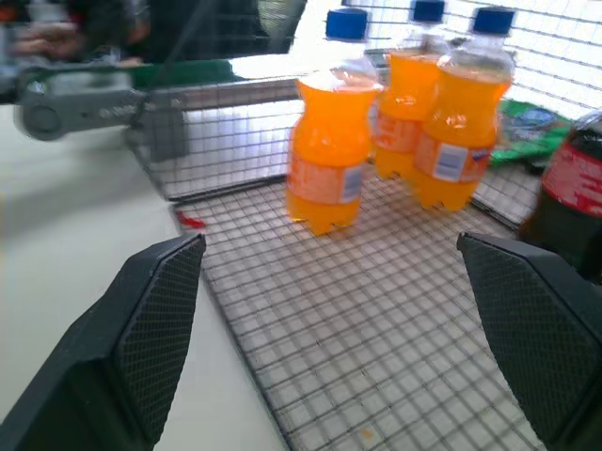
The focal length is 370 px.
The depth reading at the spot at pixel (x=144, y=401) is 0.06 m.
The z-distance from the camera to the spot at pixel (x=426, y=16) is 0.33 m.
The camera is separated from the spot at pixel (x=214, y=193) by 0.35 m.
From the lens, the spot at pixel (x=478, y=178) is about 0.33 m away.
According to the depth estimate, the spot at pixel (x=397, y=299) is 0.26 m from the camera.
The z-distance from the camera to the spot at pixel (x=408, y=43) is 0.34 m.
